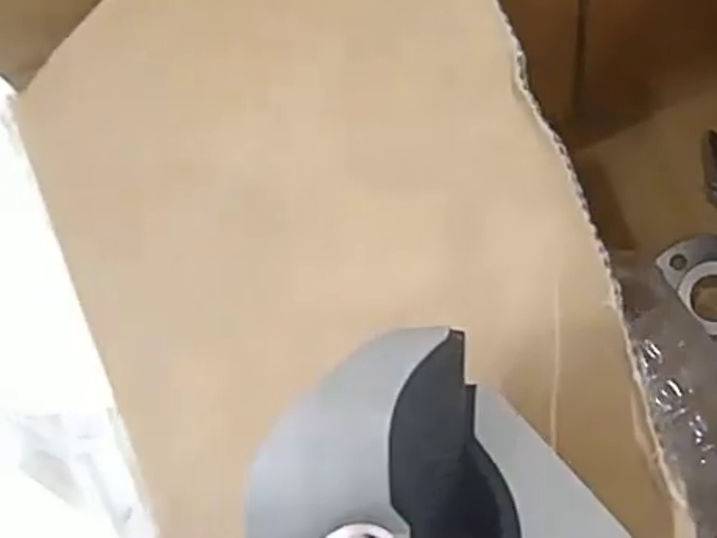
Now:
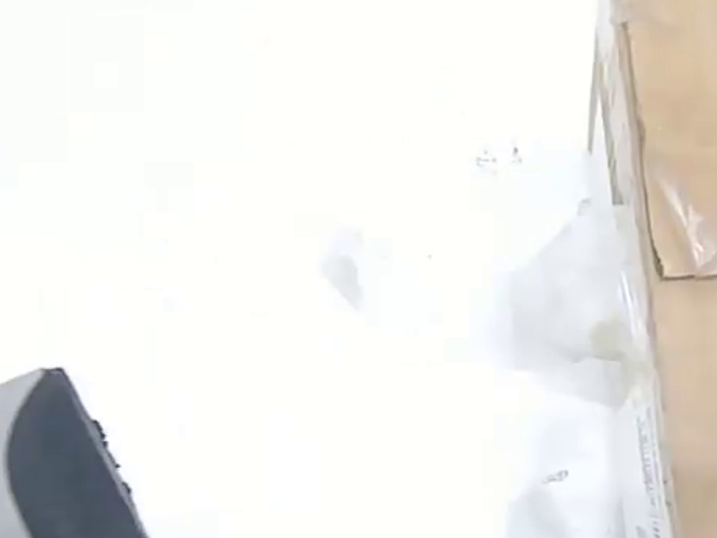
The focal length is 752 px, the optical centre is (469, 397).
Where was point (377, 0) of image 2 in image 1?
[4, 156]
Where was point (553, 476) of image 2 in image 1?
out of view
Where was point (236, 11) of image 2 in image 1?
out of view
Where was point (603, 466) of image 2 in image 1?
out of view
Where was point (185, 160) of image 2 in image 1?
out of view
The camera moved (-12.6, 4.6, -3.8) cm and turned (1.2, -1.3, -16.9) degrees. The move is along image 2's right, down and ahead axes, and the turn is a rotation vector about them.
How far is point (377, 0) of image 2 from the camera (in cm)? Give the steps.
Match in image 1: (4, 156)
Lens distortion: too large to triangulate
Depth: about 40.2 cm
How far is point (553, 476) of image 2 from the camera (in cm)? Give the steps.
Match in image 1: out of view, so can't triangulate
Depth: about 37.2 cm
